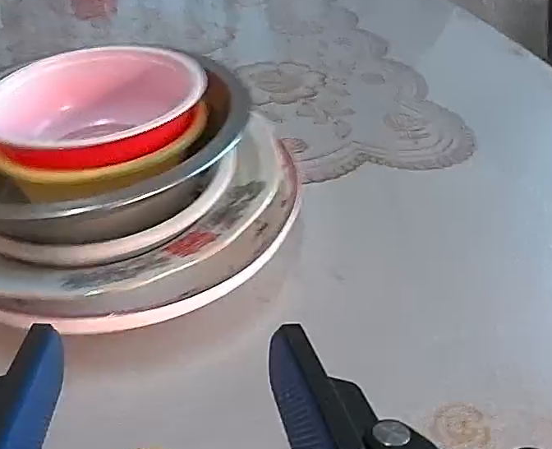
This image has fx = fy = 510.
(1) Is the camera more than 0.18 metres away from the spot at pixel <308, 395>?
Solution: nope
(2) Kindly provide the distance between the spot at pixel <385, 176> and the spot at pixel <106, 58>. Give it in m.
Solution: Around 0.186 metres.
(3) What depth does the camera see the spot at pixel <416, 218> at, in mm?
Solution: Estimated at 286 millimetres.
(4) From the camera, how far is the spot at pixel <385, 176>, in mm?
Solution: Around 316 millimetres.
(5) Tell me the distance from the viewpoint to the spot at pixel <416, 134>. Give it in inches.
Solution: Looks like 14.1 inches.
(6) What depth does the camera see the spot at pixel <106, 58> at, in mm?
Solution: The spot at pixel <106, 58> sits about 274 millimetres away.
